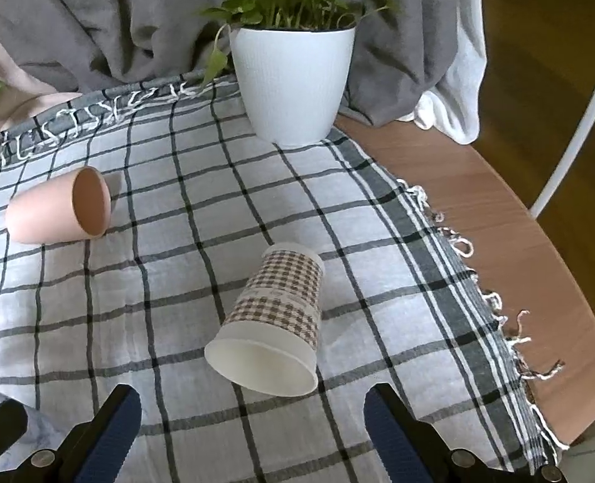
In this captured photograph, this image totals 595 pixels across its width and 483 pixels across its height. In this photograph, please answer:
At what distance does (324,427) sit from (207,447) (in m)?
0.083

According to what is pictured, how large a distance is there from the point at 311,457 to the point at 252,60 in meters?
0.360

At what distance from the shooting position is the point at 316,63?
32.2 centimetres

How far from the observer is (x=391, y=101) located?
17.39 inches

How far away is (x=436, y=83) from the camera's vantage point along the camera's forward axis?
0.432 m

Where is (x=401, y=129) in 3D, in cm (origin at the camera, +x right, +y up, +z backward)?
(15.4, 16.7, -47.2)

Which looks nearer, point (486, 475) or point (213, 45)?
point (486, 475)

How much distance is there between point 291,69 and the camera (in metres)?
0.322

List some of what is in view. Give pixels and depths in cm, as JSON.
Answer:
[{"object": "white plant pot", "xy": [292, 77], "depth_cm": 33.2}, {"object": "checked paper cup", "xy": [273, 327], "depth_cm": 19.0}, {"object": "round wooden table", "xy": [498, 227], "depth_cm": 36.2}]

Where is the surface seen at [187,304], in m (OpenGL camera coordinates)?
(-0.090, -0.051, -0.268)

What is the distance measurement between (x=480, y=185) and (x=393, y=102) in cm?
16.0

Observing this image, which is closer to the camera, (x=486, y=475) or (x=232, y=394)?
(x=486, y=475)

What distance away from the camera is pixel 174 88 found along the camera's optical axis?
470 millimetres

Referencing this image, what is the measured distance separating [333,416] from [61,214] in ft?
0.951

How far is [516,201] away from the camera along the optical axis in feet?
1.312

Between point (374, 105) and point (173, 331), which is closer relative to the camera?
point (173, 331)

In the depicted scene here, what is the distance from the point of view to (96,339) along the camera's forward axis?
240 millimetres

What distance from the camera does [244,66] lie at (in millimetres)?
334
